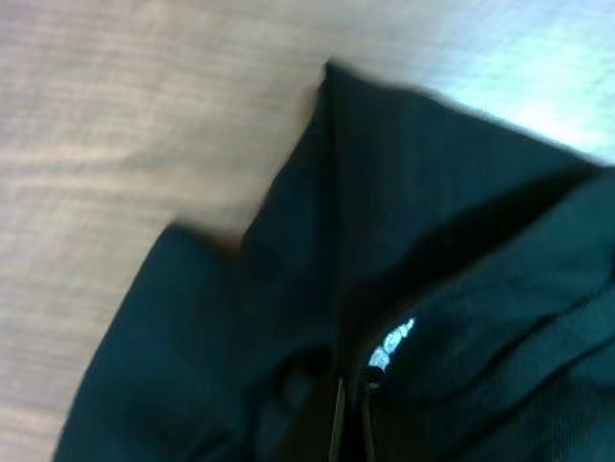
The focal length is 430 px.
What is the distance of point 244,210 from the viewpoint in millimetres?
180

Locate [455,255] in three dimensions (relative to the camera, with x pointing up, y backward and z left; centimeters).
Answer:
(-0.9, -14.8, -5.3)

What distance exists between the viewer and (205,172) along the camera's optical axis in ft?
0.595

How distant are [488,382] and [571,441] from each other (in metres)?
0.038

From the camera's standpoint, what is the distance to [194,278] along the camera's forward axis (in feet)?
0.598

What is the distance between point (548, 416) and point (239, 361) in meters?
0.119

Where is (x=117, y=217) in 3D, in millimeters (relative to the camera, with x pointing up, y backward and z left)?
(6, -191, 81)

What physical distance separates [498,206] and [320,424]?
11.4 centimetres

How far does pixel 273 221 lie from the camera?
0.545 ft

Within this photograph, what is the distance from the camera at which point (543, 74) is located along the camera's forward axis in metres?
0.152

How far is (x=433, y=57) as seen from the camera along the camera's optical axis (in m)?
0.159

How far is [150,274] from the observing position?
188 mm

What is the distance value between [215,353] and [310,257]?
58 millimetres

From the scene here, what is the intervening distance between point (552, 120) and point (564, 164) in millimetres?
18

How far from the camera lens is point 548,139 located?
0.506 ft

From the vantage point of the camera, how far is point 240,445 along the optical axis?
17.6 cm

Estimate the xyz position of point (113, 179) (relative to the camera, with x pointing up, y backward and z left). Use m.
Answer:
(0.022, -0.189, 0.081)

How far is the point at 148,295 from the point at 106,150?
0.209 ft
